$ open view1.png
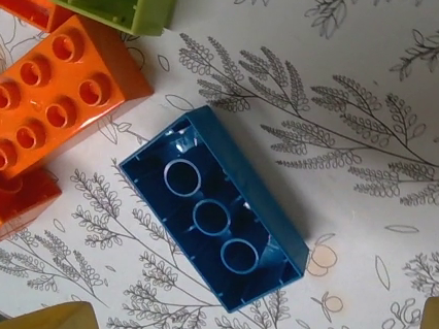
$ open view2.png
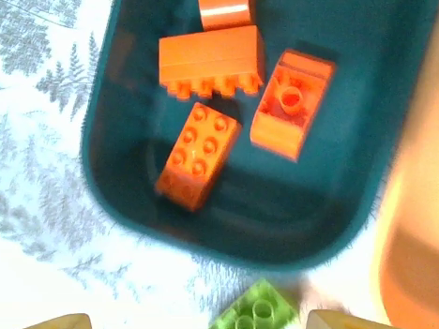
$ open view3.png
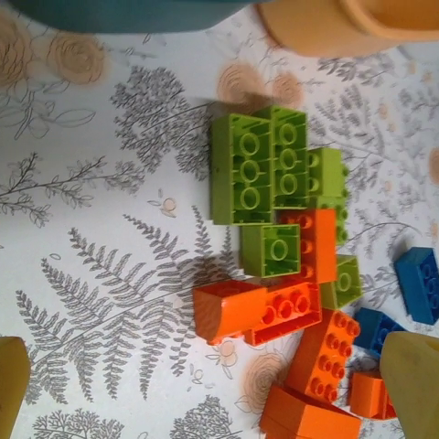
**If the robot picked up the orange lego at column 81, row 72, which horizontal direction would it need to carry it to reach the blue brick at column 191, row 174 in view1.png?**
right

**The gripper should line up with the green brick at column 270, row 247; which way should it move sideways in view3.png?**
right

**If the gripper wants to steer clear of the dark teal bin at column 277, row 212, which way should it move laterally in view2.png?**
left

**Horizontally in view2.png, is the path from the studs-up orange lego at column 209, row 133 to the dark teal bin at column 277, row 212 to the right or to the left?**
right

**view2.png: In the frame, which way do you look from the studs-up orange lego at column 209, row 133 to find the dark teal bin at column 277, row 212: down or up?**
down

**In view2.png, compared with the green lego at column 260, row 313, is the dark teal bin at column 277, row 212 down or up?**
up

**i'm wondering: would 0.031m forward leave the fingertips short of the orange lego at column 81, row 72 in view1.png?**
Yep

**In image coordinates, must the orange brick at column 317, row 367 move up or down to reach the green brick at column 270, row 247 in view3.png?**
up

